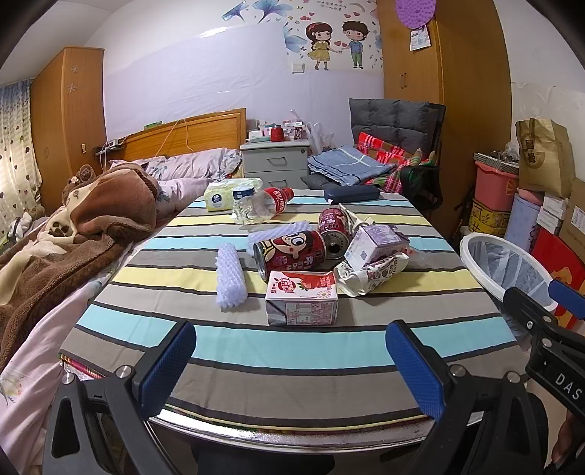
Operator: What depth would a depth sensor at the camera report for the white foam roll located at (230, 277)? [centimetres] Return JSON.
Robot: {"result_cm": 25.9}
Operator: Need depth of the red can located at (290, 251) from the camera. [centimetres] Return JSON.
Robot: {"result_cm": 28.1}
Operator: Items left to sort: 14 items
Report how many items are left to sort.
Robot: 14 items
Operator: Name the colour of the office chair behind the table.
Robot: Black
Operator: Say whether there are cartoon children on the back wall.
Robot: Yes, two cartoon children are on the back wall.
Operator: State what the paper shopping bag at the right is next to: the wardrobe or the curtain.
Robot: The wardrobe
